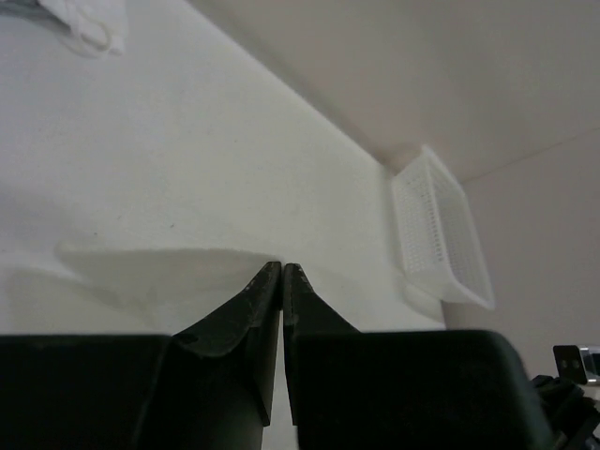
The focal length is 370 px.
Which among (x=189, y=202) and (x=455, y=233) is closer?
(x=189, y=202)

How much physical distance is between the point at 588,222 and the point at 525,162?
0.676 feet

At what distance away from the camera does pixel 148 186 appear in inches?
14.92

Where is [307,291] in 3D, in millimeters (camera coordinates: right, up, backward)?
(4, -18, -108)

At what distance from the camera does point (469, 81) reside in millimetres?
695

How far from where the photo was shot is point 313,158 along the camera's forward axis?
648mm

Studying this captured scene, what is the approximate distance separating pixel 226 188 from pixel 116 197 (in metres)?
0.14

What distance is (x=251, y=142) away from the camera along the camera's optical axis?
530mm

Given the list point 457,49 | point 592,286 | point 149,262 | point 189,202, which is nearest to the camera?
point 149,262

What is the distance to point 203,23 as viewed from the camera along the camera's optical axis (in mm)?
540

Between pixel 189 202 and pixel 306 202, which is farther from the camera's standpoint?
pixel 306 202

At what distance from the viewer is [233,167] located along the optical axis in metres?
0.48

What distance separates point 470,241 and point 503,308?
0.586ft

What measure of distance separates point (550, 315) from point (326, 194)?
1.811 ft

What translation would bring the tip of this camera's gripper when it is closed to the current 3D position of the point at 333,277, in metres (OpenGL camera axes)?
(0.068, -0.056, -0.423)

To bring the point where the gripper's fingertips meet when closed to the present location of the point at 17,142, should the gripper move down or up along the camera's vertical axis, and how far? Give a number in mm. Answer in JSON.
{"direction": "up", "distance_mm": 90}

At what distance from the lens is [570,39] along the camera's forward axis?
2.042ft

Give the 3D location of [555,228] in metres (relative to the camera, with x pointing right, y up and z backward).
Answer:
(0.587, 0.005, -0.808)

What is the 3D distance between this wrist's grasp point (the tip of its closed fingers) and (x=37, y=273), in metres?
0.23

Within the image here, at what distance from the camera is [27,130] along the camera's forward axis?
307 mm

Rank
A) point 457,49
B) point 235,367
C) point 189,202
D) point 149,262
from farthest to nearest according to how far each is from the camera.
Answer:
point 457,49 → point 189,202 → point 149,262 → point 235,367

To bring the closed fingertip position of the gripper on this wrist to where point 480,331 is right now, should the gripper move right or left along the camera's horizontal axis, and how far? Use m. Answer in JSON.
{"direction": "right", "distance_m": 0.023}

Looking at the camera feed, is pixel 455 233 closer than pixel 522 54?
No

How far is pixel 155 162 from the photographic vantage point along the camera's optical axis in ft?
1.29

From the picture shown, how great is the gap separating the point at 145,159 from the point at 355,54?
440 millimetres

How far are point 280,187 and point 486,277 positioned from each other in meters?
0.59

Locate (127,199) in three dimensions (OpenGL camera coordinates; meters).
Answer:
(-0.162, 0.030, -0.355)
